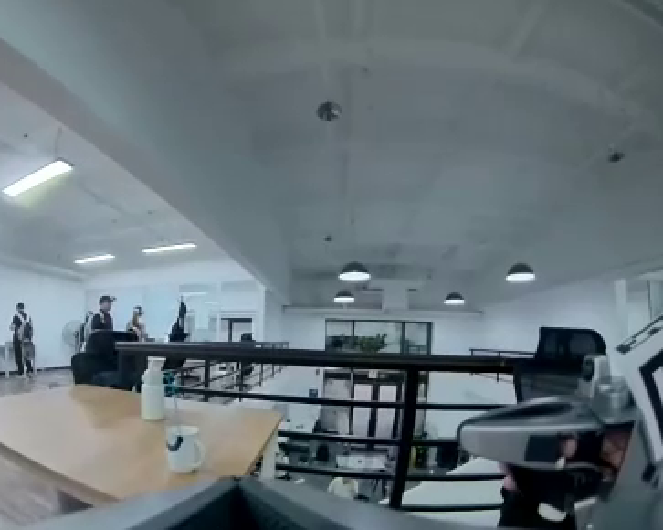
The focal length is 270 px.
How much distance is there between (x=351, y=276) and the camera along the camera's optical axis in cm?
490.1

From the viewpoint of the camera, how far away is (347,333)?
6.799m

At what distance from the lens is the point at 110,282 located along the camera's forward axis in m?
5.077

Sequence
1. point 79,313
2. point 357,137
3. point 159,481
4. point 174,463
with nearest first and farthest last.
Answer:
point 159,481, point 174,463, point 357,137, point 79,313

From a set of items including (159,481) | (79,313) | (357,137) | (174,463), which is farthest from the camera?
(79,313)

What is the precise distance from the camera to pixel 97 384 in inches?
44.99

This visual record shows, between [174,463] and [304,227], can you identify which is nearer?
[174,463]

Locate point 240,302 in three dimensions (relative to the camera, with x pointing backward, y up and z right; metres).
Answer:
(-5.774, -0.774, -1.964)

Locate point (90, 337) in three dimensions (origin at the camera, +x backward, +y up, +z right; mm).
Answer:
(-1176, -358, -1406)

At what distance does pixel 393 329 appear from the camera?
7.064 m

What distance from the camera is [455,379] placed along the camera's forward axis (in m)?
7.130

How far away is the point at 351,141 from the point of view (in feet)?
12.579

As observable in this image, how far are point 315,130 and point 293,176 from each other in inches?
40.03

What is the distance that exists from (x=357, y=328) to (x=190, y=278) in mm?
4174

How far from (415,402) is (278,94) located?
314.8cm

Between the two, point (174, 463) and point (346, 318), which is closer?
point (174, 463)

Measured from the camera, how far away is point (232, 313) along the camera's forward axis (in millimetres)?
5668

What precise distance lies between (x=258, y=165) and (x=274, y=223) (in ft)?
4.974

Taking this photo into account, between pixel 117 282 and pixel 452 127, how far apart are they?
22.543 feet

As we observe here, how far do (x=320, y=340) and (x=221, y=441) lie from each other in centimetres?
612.9

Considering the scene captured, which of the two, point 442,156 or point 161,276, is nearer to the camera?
point 442,156

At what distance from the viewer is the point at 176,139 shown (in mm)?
1815

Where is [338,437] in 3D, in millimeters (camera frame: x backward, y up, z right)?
(-1145, -789, 76)
